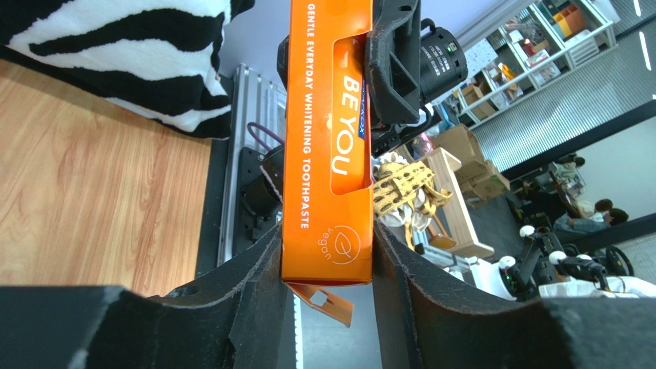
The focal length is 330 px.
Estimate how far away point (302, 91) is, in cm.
13.0
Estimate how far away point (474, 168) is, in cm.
335.6
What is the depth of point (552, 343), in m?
0.03
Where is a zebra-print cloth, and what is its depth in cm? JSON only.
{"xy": [130, 49], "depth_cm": 36.8}
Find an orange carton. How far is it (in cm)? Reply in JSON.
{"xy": [329, 185], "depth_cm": 12.3}
